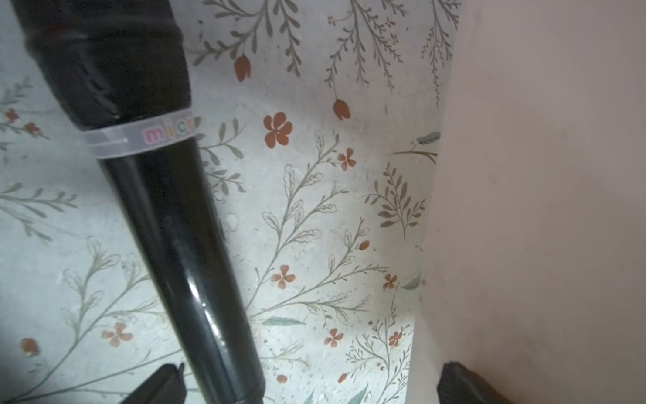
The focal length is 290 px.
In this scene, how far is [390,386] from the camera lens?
0.232 meters

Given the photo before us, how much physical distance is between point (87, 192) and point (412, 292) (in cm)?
20.4

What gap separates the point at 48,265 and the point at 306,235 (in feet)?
0.387

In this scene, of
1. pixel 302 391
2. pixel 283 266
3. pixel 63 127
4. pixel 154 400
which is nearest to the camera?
pixel 154 400

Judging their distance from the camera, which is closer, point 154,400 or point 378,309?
point 154,400

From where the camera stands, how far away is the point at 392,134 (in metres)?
0.181

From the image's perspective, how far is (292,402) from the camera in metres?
0.195

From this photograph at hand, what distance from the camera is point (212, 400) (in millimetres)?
143

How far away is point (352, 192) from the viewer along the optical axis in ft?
0.586

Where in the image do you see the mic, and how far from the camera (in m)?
(174, 233), 0.110 m

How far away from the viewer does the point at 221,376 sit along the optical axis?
0.451 ft

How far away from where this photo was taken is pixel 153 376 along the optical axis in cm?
8.3

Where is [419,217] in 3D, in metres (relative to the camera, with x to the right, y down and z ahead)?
(0.067, 0.010, 0.205)

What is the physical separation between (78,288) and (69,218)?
1.20 inches

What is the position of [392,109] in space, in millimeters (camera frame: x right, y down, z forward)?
(41, -52, 178)

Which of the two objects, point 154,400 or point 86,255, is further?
point 86,255

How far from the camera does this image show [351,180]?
6.96 inches

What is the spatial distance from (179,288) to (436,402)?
0.358 feet

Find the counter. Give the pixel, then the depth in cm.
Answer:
(329, 181), 17.1 cm
